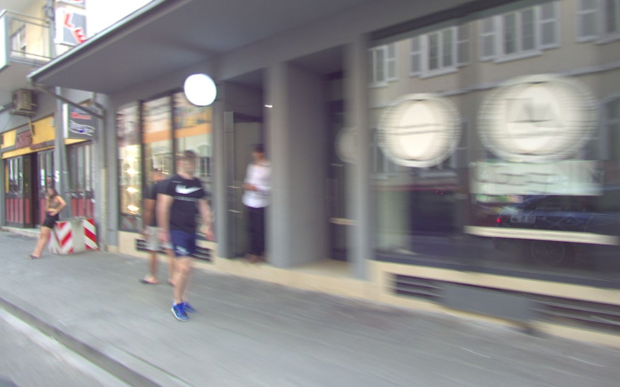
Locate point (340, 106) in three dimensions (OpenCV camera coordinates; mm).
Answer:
(466, -1298, 6391)

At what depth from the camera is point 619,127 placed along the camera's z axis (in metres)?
3.49

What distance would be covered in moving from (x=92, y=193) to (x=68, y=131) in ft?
7.20

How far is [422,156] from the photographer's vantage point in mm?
4603

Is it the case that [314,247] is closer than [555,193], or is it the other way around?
[555,193]

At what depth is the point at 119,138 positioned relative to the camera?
8952mm

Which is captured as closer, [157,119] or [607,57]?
[607,57]

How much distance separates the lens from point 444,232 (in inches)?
176

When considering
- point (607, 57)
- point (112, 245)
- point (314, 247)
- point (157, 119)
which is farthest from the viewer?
point (112, 245)

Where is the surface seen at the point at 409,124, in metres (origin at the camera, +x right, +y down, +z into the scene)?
(1.10, -0.75, 4.69)

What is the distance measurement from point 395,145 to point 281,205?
6.13 ft

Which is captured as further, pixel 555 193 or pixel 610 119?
pixel 555 193

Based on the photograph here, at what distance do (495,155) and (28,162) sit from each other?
14978mm

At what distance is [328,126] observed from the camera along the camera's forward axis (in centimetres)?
646

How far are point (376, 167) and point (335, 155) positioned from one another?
5.35ft

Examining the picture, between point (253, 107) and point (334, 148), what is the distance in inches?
67.7

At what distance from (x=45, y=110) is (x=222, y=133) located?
26.9 feet

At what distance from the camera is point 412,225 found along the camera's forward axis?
4779mm

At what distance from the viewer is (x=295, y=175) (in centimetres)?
596

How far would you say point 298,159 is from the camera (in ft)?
19.6

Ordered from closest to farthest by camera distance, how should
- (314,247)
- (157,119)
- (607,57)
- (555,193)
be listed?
(607,57) → (555,193) → (314,247) → (157,119)

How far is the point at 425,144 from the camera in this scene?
461 centimetres

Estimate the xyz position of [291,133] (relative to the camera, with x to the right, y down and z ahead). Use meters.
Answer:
(-0.27, -0.82, 5.88)
